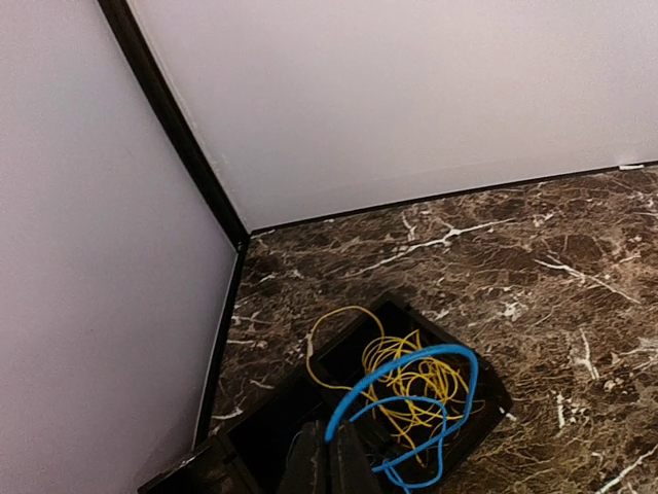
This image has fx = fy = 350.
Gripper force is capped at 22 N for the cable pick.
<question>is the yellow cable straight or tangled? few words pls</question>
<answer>Loosely tangled</answer>
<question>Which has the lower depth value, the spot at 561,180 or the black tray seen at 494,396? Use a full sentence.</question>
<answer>When the spot at 561,180 and the black tray seen at 494,396 are compared by distance to the camera, the closer is the black tray seen at 494,396.</answer>
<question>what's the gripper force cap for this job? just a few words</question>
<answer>22 N</answer>
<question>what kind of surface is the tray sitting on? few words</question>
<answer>Brown marble-look surface with white veins</answer>
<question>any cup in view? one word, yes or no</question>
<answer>No</answer>
